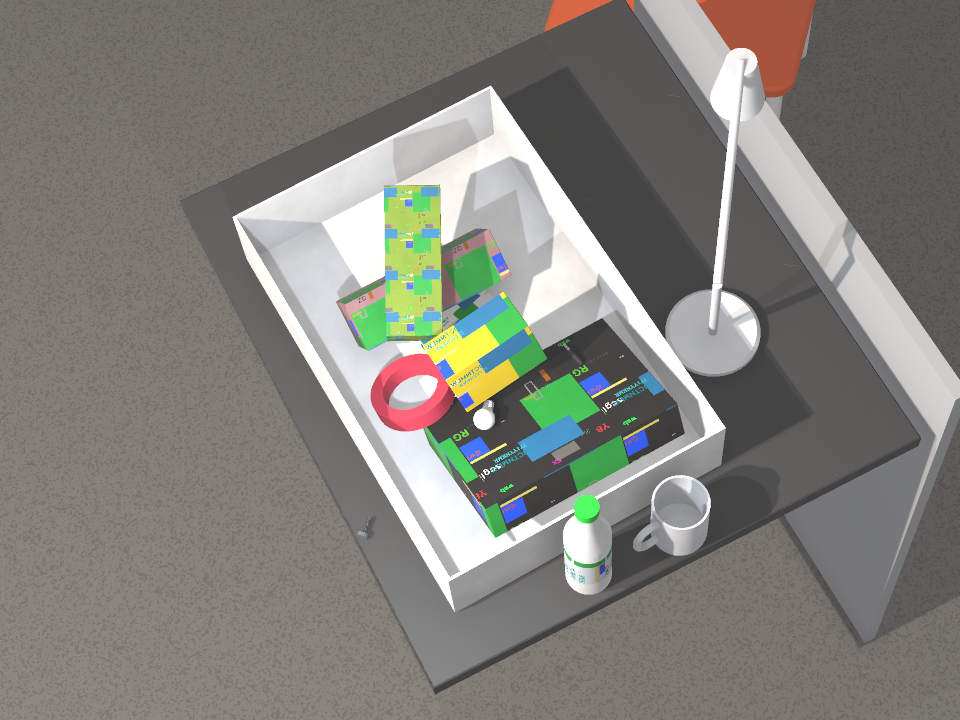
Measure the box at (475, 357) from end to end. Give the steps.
Real span: about 12.3 cm
Endpoints: (445, 378), (527, 324)
Span in the image = sqrt((527 - 445)^2 + (378 - 324)^2) = 98 px
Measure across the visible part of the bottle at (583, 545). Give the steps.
Real span: about 5.7 cm
Endpoints: (564, 545), (611, 545)
Span in the image = 611 - 564 = 47 px
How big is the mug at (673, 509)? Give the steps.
Real span: about 10.4 cm
Endpoints: (668, 553), (678, 475)
Span in the image = sqrt((678 - 668)^2 + (553 - 475)^2) = 79 px
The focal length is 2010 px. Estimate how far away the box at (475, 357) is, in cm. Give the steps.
Distance from the camera = focal length * real span / span in the image = 2010 * 12.3 / 98 = 252.3 cm
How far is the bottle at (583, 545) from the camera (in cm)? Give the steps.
Distance from the camera = focal length * real span / span in the image = 2010 * 5.7 / 47 = 243.8 cm
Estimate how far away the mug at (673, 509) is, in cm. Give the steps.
Distance from the camera = focal length * real span / span in the image = 2010 * 10.4 / 79 = 264.6 cm
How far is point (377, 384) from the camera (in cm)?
265.9
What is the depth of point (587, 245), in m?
2.70
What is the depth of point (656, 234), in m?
2.79
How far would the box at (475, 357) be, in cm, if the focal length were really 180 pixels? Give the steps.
Distance from the camera = focal length * real span / span in the image = 180 * 12.3 / 98 = 22.6 cm
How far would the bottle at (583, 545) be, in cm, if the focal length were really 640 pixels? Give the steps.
Distance from the camera = focal length * real span / span in the image = 640 * 5.7 / 47 = 77.6 cm
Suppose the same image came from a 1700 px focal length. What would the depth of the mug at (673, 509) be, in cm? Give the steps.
Distance from the camera = focal length * real span / span in the image = 1700 * 10.4 / 79 = 223.8 cm
